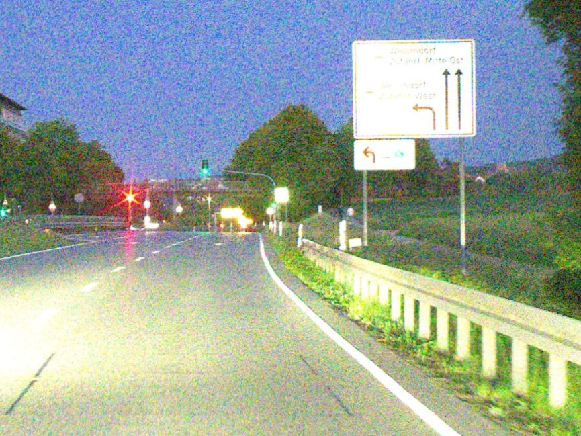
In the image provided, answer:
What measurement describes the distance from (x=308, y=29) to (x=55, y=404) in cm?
3175

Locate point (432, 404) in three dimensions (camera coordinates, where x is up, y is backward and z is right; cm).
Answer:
(-139, -1727, 106)

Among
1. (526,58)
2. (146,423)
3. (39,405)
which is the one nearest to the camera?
(146,423)

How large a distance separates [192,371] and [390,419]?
4244 mm

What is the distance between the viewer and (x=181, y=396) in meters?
17.7

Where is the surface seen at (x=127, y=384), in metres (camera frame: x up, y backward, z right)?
(-1.35, -18.79, -1.34)

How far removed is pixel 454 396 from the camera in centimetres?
1817

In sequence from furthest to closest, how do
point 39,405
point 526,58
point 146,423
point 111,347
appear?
point 526,58, point 111,347, point 39,405, point 146,423

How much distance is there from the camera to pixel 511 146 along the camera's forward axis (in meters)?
47.9

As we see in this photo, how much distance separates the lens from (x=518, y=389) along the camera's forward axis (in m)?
18.9

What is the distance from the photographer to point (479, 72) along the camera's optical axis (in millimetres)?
47946

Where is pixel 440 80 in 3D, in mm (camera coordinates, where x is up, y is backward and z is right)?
(2829, -47967, 3116)

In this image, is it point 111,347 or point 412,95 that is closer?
point 111,347

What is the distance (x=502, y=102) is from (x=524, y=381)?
27.6m

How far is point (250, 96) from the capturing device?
47928mm

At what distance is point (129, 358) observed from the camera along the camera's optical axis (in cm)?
2171

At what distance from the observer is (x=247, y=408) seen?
659 inches

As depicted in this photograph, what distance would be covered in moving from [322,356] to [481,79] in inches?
1025

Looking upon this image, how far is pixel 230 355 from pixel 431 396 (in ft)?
15.6

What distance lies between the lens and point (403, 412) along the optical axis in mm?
16650

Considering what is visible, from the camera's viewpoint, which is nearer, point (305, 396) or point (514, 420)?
point (514, 420)

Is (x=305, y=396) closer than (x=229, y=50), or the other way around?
(x=305, y=396)

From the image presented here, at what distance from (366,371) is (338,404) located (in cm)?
338
